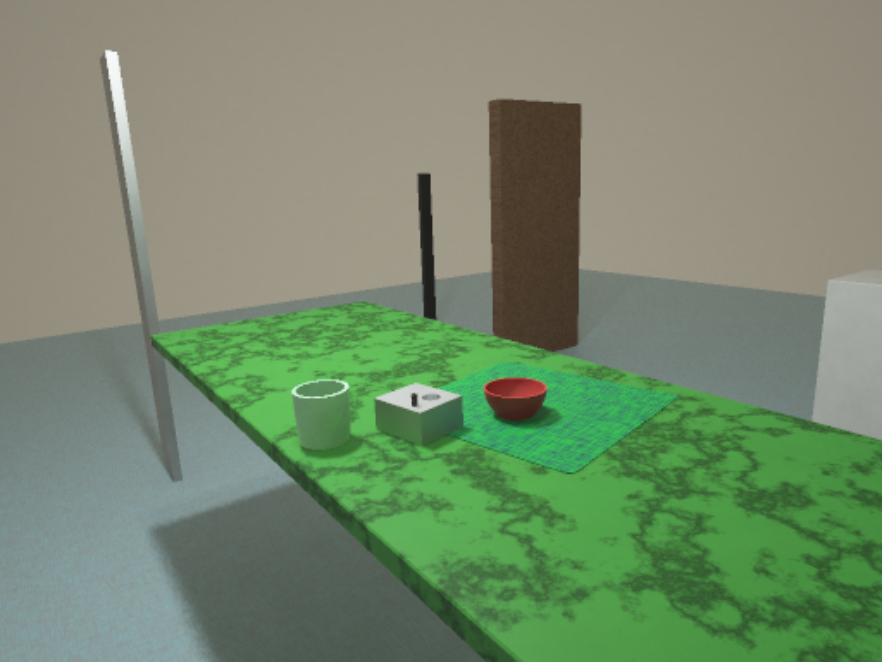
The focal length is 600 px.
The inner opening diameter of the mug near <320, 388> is 0.062 m.
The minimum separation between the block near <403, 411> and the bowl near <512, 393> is 0.040 m.
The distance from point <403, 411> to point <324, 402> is 0.099 m.
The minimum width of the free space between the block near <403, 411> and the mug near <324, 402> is 0.033 m.
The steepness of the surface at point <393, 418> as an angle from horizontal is 90°.
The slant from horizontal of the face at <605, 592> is 0°.
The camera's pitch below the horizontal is 14°.
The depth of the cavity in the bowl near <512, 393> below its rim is 0.035 m.
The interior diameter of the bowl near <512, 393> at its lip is 0.081 m.
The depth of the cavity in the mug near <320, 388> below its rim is 0.062 m.
